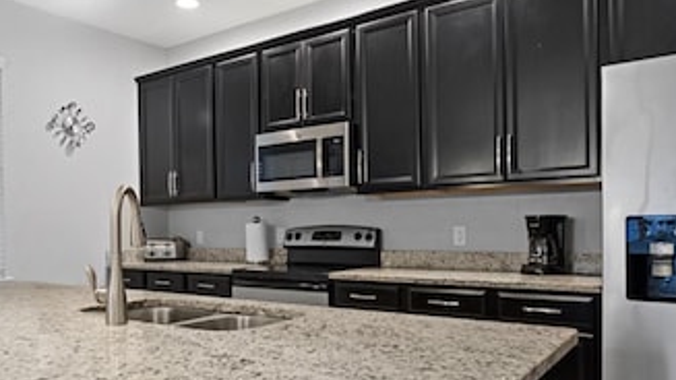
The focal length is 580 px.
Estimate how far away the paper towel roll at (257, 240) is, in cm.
443.0
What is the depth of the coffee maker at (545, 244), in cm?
305.1
